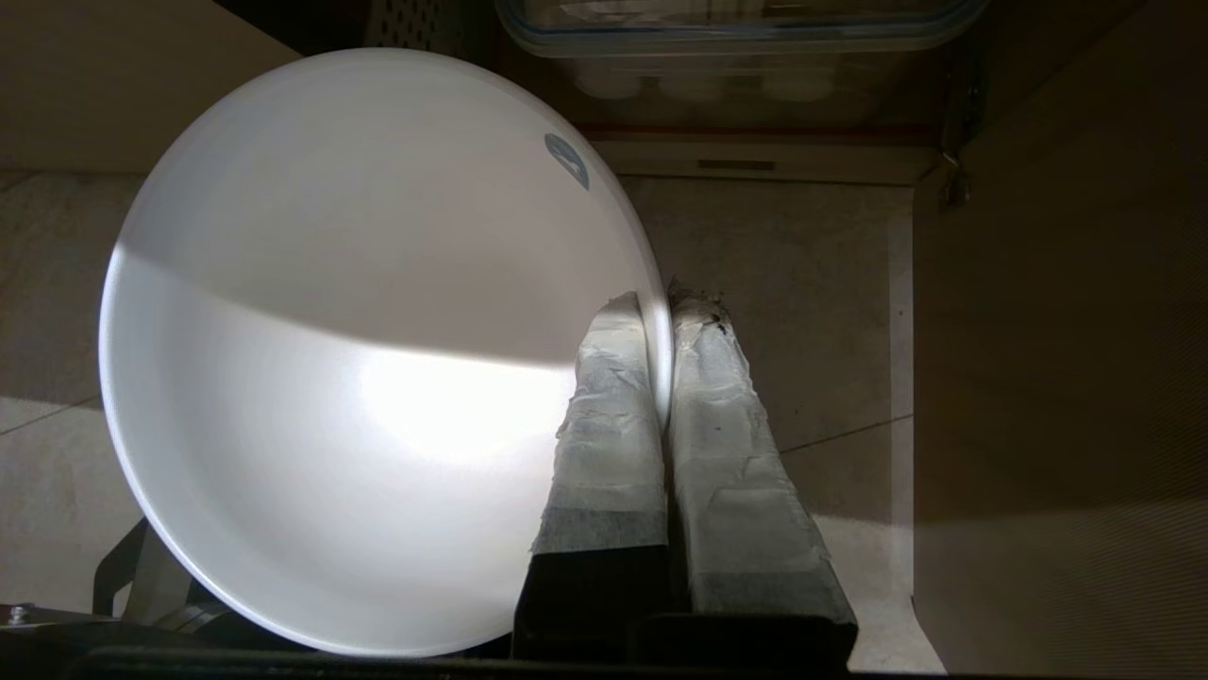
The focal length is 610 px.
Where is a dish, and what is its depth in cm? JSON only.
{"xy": [359, 359], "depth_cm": 15.8}
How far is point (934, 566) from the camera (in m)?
0.52
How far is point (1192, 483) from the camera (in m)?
0.22
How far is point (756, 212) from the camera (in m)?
0.66
